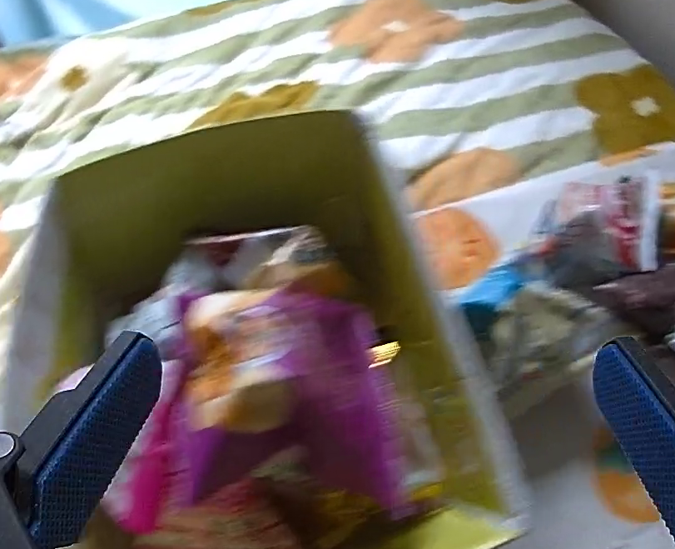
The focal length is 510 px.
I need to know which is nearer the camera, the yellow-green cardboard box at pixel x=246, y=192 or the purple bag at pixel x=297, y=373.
The purple bag.
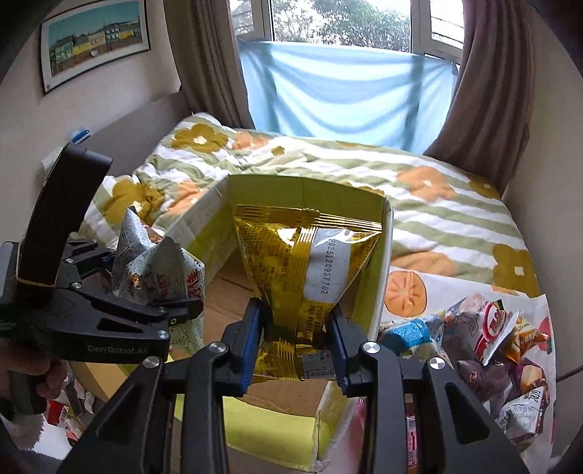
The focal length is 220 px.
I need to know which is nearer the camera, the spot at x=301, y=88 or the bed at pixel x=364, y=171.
The bed at pixel x=364, y=171.
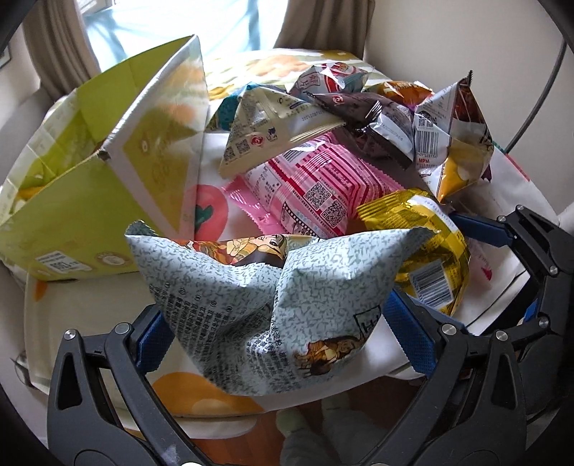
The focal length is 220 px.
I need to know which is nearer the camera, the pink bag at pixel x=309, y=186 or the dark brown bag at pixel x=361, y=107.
The pink bag.
